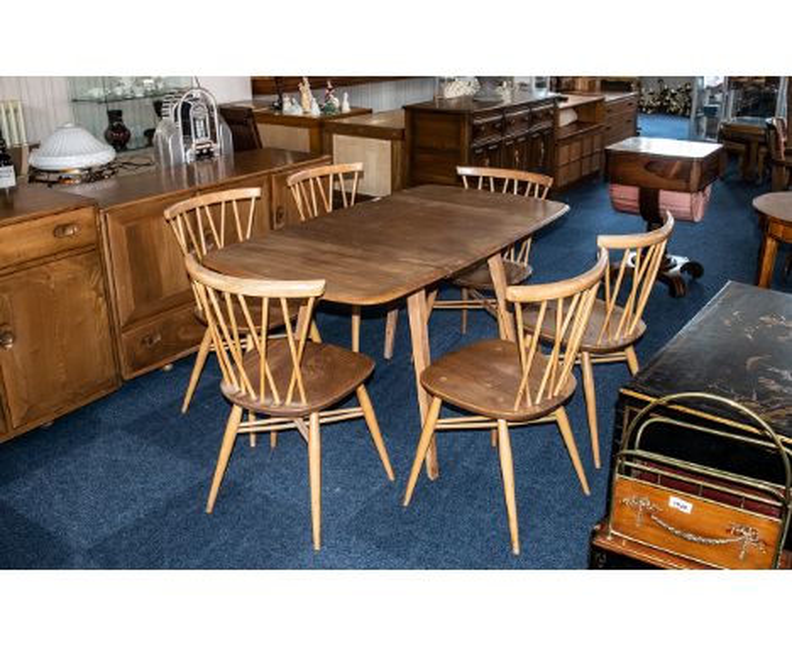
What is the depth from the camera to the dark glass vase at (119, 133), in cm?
392.5
